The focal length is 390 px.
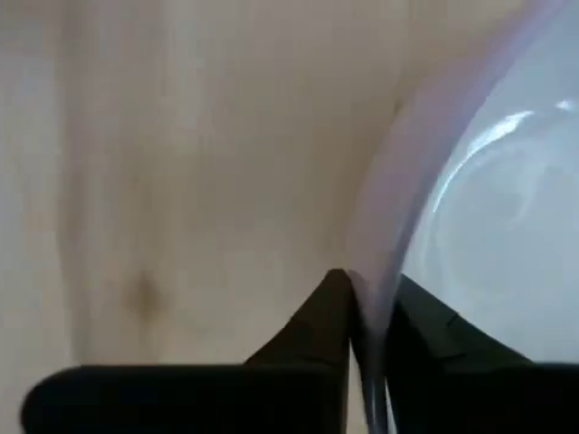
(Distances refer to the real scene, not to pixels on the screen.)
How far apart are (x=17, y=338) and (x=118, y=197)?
83 millimetres

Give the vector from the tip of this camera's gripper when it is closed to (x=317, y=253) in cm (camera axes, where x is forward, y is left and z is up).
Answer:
(7.1, 0.4, 0.3)

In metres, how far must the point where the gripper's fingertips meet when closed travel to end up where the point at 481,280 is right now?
0.080

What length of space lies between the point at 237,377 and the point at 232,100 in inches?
5.47

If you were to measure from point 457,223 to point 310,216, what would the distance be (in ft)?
0.203

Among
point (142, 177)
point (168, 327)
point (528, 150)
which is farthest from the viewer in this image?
point (168, 327)

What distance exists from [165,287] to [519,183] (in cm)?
15.6

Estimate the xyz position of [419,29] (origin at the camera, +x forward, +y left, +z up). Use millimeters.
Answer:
(154, -53, 76)

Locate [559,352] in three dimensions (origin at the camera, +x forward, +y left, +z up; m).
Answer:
(0.162, -0.119, -0.060)

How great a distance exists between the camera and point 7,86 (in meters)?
0.152

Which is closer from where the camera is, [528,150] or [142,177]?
[528,150]

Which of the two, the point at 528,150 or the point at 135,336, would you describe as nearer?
the point at 528,150

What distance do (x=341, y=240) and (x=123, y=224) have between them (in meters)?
0.095

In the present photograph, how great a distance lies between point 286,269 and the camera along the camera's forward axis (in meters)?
0.181

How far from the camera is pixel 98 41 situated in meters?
0.150

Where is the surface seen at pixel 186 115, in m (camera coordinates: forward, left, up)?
(0.159, 0.041, 0.041)

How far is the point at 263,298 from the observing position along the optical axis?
18.4 centimetres

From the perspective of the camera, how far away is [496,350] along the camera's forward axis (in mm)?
59

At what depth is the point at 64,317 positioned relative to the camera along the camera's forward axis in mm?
180

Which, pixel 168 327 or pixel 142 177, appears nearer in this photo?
pixel 142 177

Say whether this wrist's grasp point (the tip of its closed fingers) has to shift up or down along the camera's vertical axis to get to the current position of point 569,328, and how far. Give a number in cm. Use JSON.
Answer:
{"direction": "down", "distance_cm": 2.9}

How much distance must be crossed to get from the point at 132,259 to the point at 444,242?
0.435ft

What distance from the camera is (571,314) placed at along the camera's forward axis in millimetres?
161

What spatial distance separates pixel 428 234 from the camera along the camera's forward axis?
15.1 cm

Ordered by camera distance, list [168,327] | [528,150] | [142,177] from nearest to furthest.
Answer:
[528,150], [142,177], [168,327]

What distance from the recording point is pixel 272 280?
0.596ft

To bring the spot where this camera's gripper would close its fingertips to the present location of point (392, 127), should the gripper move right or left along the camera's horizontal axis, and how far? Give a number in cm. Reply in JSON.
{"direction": "right", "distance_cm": 2.7}
